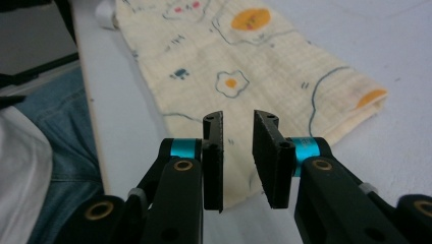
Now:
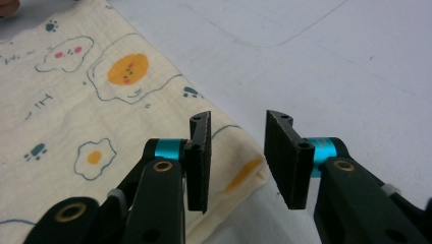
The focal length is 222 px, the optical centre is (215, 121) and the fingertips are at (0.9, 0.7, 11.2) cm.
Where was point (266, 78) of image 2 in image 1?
[378, 41]
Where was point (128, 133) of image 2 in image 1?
[257, 67]
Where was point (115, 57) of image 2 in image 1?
[236, 10]
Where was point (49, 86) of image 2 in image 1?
[179, 30]
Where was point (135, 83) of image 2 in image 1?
[258, 29]
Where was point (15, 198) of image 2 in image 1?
[172, 101]
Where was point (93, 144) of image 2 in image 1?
[227, 74]
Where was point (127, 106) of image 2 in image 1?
[254, 47]
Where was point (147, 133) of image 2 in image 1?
[273, 67]
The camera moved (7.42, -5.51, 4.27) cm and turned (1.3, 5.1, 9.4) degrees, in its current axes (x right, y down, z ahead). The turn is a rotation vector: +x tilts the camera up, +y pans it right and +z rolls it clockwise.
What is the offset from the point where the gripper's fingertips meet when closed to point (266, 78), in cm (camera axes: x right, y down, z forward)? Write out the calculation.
Match in image 1: (378, 41)
Lens distortion: small
Corrected for the turn = (378, 41) rotated by (-1.3, -5.1, -9.4) degrees = (335, 29)
Shift in x = 335 - 266 = 69 px
Pixels from centre = 335 - 215 = 120 px
Depth = (focal length · move right - pixels from centre · move ahead) / shift = (222 · 7.42 - 120 · 4.27) / 69 = (1647.24 - 512.4) / 69 = 1134.84 / 69 = 16.4 cm
Right of the camera = (x - centre x) · depth / focal length = (266 - 215) · 16.4 / 222 = 3.8 cm
Down from the camera = (y - centre y) · depth / focal length = (78 - 121) · 16.4 / 222 = -3.2 cm
From the fingertips = (right, down, depth) - fingertips = (3.8, -3.2, 16.4) - (0.9, 0.7, 11.2) = (2.9, -3.9, 5.2) cm
Between the fingers? no
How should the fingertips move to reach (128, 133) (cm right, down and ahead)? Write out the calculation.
Match in image 1: (257, 67)
Lens distortion: small
Corrected for the turn = (257, 67) rotated by (-1.3, -5.1, -9.4) degrees = (228, 68)
Shift in x = 228 - 128 = 100 px
Pixels from centre = 228 - 215 = 13 px
Depth = (focal length · move right - pixels from centre · move ahead) / shift = (222 · 7.42 - 13 · 4.27) / 100 = (1647.24 - 55.51) / 100 = 1591.73 / 100 = 15.9 cm
Right of the camera = (x - centre x) · depth / focal length = (128 - 215) · 15.9 / 222 = -6.2 cm
Down from the camera = (y - centre y) · depth / focal length = (133 - 121) · 15.9 / 222 = 0.9 cm
From the fingertips = (right, down, depth) - fingertips = (-6.2, 0.9, 15.9) - (0.9, 0.7, 11.2) = (-7.1, 0.2, 4.7) cm
Between the fingers? no
